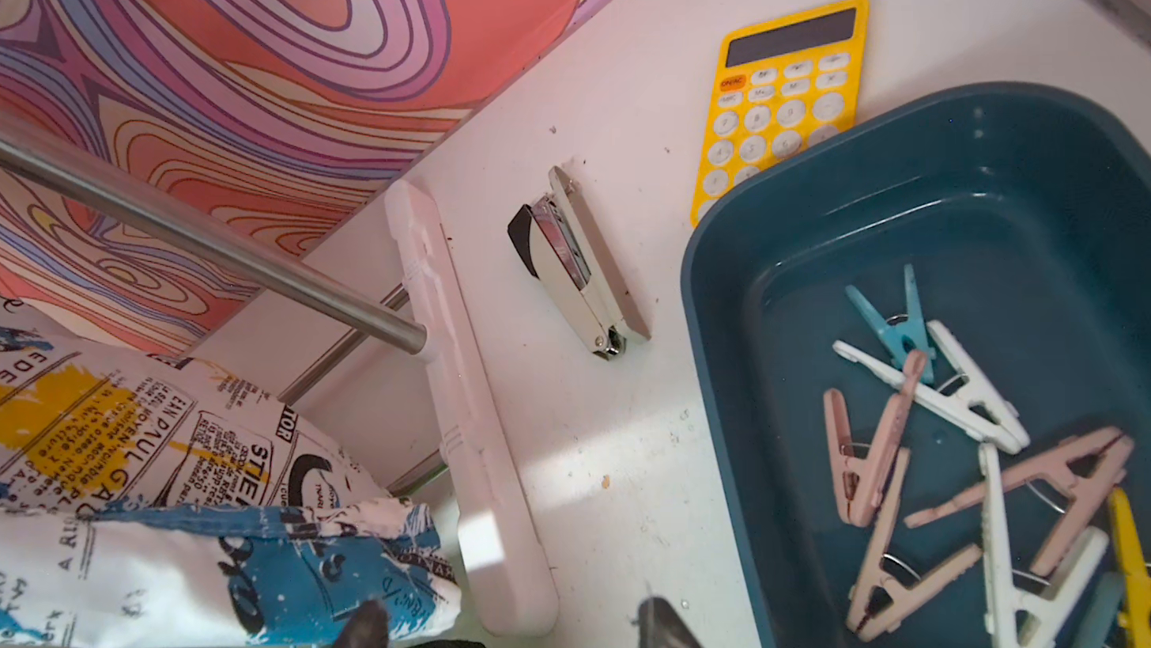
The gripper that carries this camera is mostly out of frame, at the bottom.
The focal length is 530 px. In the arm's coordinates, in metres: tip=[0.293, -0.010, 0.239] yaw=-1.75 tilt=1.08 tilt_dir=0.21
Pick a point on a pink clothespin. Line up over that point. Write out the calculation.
Pink clothespin: at (1105, 445)
Spot straight below the gripper: (776, 634)
Offset right in the image ≈ 0.134 m
Offset up in the image ≈ 0.061 m
Image right, in the arm's axes = (cos(yaw), sin(yaw)) = (cos(-1.75), sin(-1.75)) = (-0.178, -0.984)
Image up, in the arm's axes = (-sin(yaw), cos(yaw)) = (0.984, -0.178)
Move = offset right · image right + offset up · image up = 0.134 · (-0.178, -0.984) + 0.061 · (0.984, -0.178) = (0.036, -0.143) m
New position = tip + move = (0.293, -0.010) + (0.036, -0.143) = (0.329, -0.153) m
Length of the move = √(0.036² + (-0.143)²) = 0.147 m
Lined up already (within 0.02 m)? 0.147 ≥ 0.02, so no
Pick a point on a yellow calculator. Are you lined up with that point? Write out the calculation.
Yellow calculator: at (789, 62)
Spot straight below the gripper: (776, 634)
Offset right in the image ≈ 0.076 m
Offset up in the image ≈ 0.300 m
Image right, in the arm's axes = (cos(yaw), sin(yaw)) = (cos(-1.75), sin(-1.75)) = (-0.178, -0.984)
Image up, in the arm's axes = (-sin(yaw), cos(yaw)) = (0.984, -0.178)
Move = offset right · image right + offset up · image up = 0.076 · (-0.178, -0.984) + 0.300 · (0.984, -0.178) = (0.282, -0.128) m
New position = tip + move = (0.293, -0.010) + (0.282, -0.128) = (0.575, -0.138) m
Length of the move = √(0.282² + (-0.128)²) = 0.310 m
Lined up (within 0.02 m)? 0.310 ≥ 0.02, so no
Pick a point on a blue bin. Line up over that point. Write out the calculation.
Blue bin: at (1000, 184)
Spot straight below the gripper: (776, 634)
Offset right in the image ≈ 0.141 m
Offset up in the image ≈ 0.177 m
Image right, in the arm's axes = (cos(yaw), sin(yaw)) = (cos(-1.75), sin(-1.75)) = (-0.178, -0.984)
Image up, in the arm's axes = (-sin(yaw), cos(yaw)) = (0.984, -0.178)
Move = offset right · image right + offset up · image up = 0.141 · (-0.178, -0.984) + 0.177 · (0.984, -0.178) = (0.149, -0.170) m
New position = tip + move = (0.293, -0.010) + (0.149, -0.170) = (0.442, -0.180) m
Length of the move = √(0.149² + (-0.170)²) = 0.226 m
Lined up already (within 0.02 m)? 0.226 ≥ 0.02, so no
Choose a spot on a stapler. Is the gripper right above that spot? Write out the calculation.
Stapler: at (562, 251)
Spot straight below the gripper: (776, 634)
Offset right in the image ≈ -0.094 m
Offset up in the image ≈ 0.233 m
Image right, in the arm's axes = (cos(yaw), sin(yaw)) = (cos(-1.75), sin(-1.75)) = (-0.178, -0.984)
Image up, in the arm's axes = (-sin(yaw), cos(yaw)) = (0.984, -0.178)
Move = offset right · image right + offset up · image up = -0.094 · (-0.178, -0.984) + 0.233 · (0.984, -0.178) = (0.246, 0.051) m
New position = tip + move = (0.293, -0.010) + (0.246, 0.051) = (0.539, 0.041) m
Length of the move = √(0.246² + 0.051²) = 0.251 m
Lined up (within 0.02 m)? 0.251 ≥ 0.02, so no
